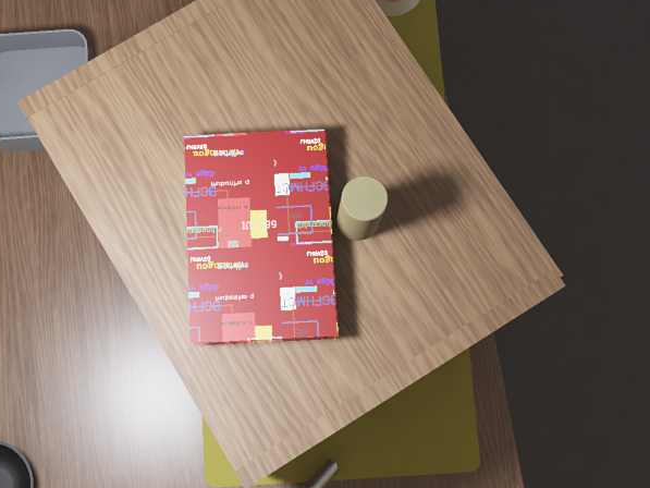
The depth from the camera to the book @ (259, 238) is 763 millimeters.
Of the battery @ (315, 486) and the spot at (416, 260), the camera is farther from the battery @ (315, 486).
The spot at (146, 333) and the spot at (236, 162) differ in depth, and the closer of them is the spot at (236, 162).
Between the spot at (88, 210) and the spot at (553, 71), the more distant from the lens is the spot at (553, 71).
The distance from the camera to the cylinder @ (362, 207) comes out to 717 millimeters.
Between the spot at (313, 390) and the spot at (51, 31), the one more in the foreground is the spot at (313, 390).
